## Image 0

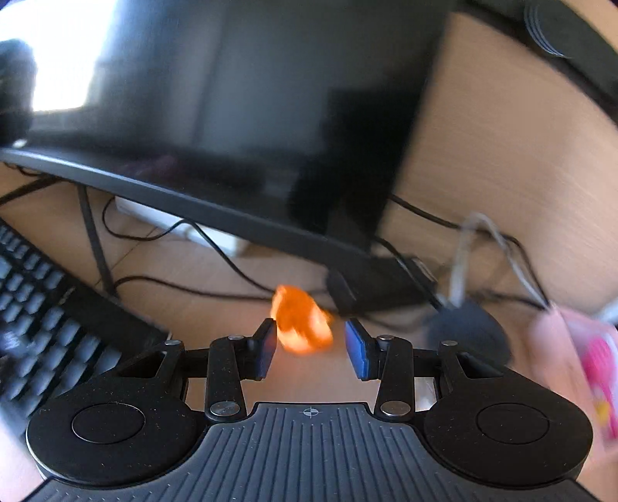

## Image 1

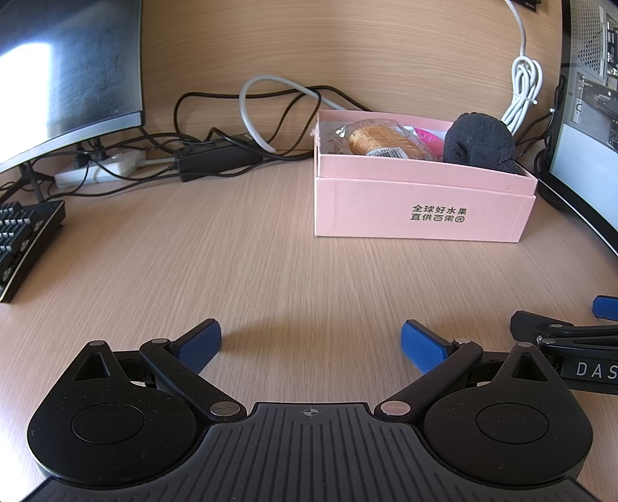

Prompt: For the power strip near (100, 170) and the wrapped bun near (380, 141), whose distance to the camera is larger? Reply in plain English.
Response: The power strip, by depth.

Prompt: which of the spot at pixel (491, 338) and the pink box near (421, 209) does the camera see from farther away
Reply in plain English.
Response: The pink box near (421, 209).

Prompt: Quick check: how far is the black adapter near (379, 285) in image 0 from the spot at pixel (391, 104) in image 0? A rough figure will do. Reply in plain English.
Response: Approximately 16 cm.

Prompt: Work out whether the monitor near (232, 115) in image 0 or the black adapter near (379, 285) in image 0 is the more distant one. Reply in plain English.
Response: It's the black adapter.

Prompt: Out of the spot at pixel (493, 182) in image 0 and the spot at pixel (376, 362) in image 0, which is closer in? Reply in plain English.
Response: That would be the spot at pixel (376, 362) in image 0.

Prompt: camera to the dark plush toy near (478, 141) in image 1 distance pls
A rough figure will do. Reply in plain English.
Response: Somewhere near 19 cm.

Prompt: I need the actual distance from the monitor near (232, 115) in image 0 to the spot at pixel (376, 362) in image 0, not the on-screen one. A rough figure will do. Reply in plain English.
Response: It comes to 14 cm.

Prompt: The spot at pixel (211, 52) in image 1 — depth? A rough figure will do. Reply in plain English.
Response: It's about 30 cm away.

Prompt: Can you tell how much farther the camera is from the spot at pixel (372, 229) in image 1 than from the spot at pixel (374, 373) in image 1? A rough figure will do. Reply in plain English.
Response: Something like 8 cm.

